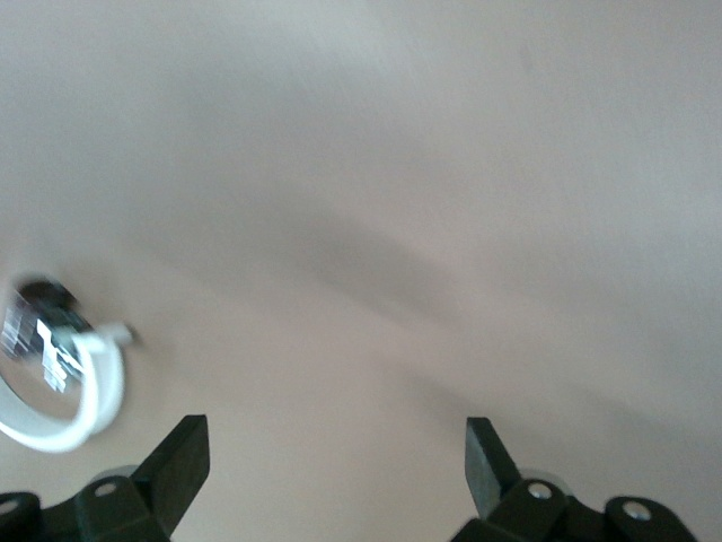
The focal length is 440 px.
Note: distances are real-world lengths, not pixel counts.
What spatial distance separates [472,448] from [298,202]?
16.6 cm

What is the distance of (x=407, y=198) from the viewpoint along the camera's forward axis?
0.234 m

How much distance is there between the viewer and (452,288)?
0.784ft

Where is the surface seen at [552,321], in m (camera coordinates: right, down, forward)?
(0.098, 0.024, 0.228)

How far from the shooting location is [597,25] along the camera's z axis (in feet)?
0.620

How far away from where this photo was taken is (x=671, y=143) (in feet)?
0.631

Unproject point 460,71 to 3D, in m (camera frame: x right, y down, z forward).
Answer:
(0.046, -0.099, 0.210)

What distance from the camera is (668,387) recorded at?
219mm

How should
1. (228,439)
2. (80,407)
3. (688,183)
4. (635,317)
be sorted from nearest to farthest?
(688,183) < (635,317) < (228,439) < (80,407)

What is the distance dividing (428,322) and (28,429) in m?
0.353

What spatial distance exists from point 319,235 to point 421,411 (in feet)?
0.401

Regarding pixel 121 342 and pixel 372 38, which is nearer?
pixel 372 38

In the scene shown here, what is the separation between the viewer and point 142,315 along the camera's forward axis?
0.312m

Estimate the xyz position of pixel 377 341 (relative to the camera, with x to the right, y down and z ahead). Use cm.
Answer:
(0.8, 3.9, 26.1)

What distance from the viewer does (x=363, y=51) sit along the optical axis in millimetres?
221

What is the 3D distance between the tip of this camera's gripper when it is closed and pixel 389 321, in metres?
0.101

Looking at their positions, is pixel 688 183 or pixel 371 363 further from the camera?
pixel 371 363

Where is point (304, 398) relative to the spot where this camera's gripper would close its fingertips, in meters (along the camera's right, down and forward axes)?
(-0.030, 0.018, 0.124)

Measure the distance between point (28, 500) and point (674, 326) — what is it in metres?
0.254

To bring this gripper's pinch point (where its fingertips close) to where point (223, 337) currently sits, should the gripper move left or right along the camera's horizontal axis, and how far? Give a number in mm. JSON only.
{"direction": "left", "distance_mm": 85}

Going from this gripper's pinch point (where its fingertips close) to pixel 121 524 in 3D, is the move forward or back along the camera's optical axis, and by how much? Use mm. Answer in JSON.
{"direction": "back", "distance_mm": 78}

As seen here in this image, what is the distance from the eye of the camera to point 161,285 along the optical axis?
300 millimetres

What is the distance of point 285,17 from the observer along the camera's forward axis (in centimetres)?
22.8

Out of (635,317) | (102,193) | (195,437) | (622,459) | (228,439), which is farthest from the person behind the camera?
(228,439)

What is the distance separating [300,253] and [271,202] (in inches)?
1.36

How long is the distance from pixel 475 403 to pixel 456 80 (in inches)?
6.89
